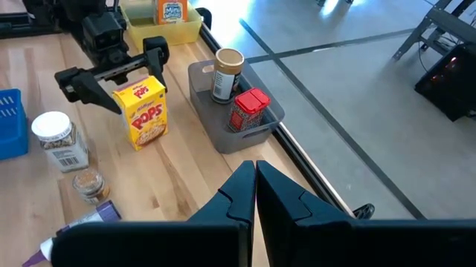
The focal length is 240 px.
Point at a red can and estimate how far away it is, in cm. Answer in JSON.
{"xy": [251, 101], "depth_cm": 46.6}
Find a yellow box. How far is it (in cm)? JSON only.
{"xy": [139, 99], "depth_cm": 36.3}
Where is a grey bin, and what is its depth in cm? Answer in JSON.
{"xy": [230, 141], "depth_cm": 44.5}
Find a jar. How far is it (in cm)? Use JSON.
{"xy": [90, 185], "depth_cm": 34.4}
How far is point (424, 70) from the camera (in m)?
2.619
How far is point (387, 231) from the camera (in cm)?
3.5
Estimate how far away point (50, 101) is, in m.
0.477
